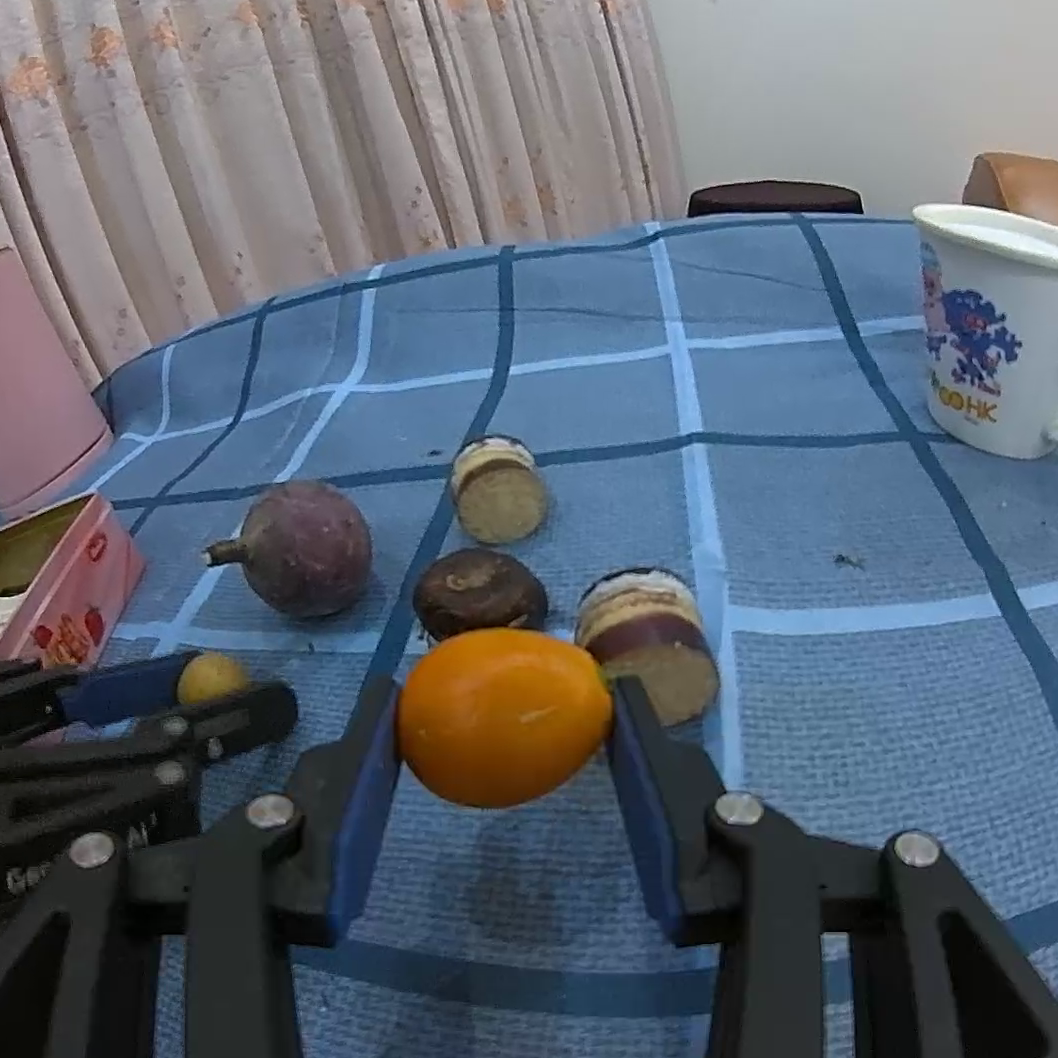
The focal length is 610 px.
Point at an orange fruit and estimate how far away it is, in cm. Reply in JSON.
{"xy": [504, 711], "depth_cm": 10.2}
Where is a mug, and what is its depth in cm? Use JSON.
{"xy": [1004, 372], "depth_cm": 17.6}
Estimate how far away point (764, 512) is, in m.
0.20
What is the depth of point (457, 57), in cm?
126.8
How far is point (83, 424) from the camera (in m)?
0.45
